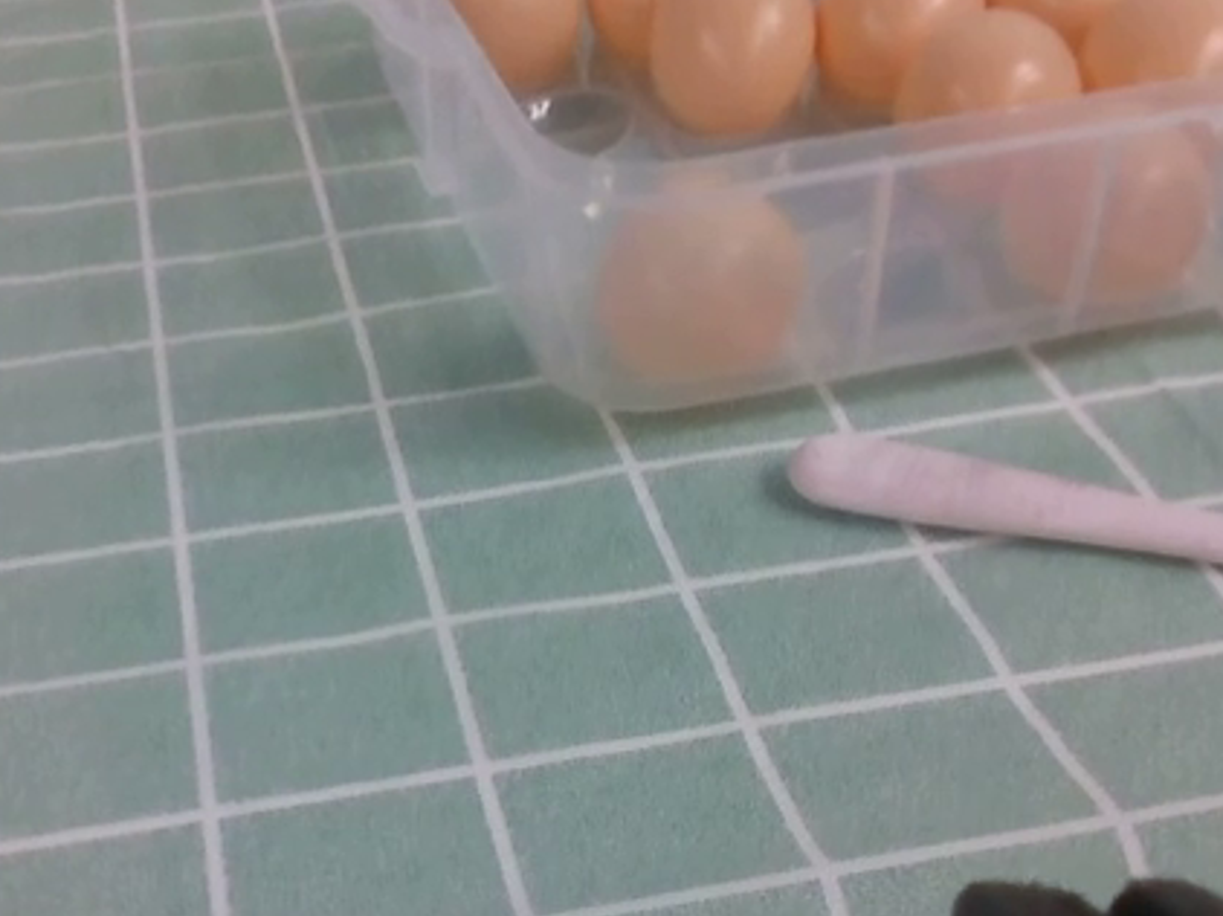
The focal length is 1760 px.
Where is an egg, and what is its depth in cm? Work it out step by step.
Location: (731, 18)
Edge pixels: (653, 36), (812, 36)
Size in the image = 812 - 653 = 159 px
Physical size ≈ 3.9 cm
Depth = focal length · physical size / size in the image = 1760 · 3.9 / 159 = 43.2 cm
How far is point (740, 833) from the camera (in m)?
0.288
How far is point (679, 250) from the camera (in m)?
0.338
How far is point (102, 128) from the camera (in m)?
0.519
